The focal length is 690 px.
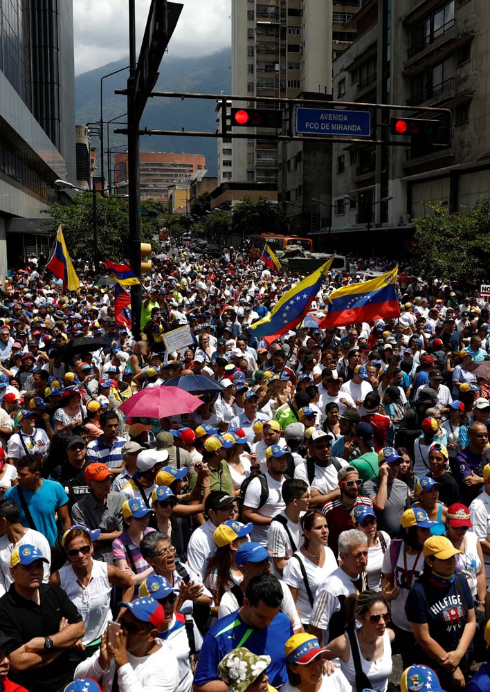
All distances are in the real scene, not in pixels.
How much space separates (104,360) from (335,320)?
161 inches

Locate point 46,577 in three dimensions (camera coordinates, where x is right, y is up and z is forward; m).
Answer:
(-1.45, -1.68, 5.04)

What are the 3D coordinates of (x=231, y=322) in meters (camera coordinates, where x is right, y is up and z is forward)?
(-0.31, 0.56, 16.12)

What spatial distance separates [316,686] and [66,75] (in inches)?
3271

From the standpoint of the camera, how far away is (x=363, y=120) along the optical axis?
39.8 ft

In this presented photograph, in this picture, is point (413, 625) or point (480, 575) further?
point (480, 575)

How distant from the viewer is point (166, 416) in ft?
26.4

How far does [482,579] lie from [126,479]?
309cm

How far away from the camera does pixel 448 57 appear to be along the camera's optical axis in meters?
39.7

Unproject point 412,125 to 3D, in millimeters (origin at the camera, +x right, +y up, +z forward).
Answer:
(3006, 3964, 12469)

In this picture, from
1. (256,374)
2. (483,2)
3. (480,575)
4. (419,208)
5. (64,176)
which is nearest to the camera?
(480,575)

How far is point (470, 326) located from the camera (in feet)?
45.4

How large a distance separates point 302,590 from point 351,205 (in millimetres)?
56593

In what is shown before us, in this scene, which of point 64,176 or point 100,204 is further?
point 64,176

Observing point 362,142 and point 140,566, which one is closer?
point 140,566

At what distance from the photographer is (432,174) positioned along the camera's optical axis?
41531mm

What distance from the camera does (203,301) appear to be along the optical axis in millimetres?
21922

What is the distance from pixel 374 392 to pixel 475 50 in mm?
33552

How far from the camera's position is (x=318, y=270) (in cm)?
1216

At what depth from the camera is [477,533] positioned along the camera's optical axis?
18.2ft

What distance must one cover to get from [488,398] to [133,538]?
6.24 m

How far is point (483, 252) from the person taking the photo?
24.8 m

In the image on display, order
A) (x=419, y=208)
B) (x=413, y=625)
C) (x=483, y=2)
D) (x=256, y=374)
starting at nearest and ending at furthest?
(x=413, y=625), (x=256, y=374), (x=483, y=2), (x=419, y=208)
